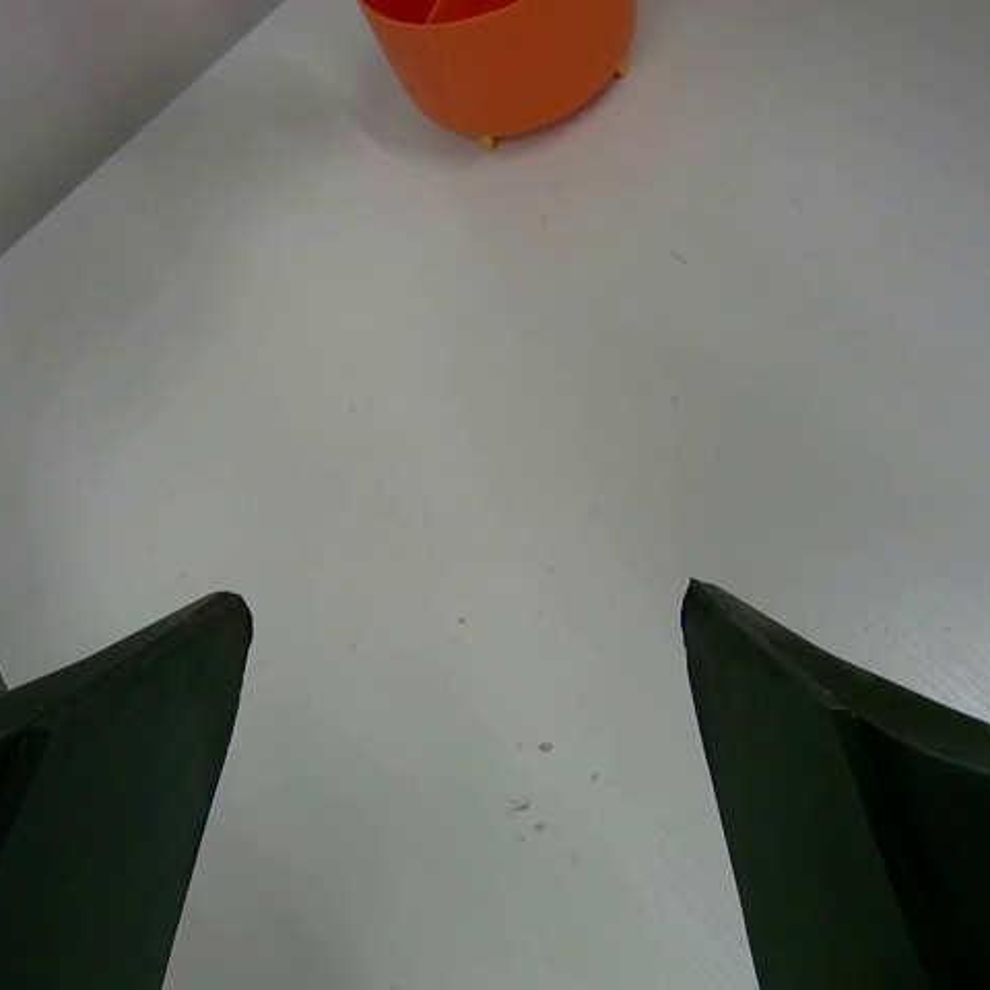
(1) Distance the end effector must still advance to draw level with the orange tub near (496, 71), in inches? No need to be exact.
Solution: 14 in from the fingertips.
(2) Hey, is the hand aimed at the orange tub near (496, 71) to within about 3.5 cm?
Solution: No.
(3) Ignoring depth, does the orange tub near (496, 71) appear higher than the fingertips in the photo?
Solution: Yes.
